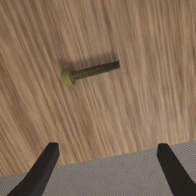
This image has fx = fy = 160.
Q: tool tip to the bolt, distance please
A: About 19.1 centimetres.
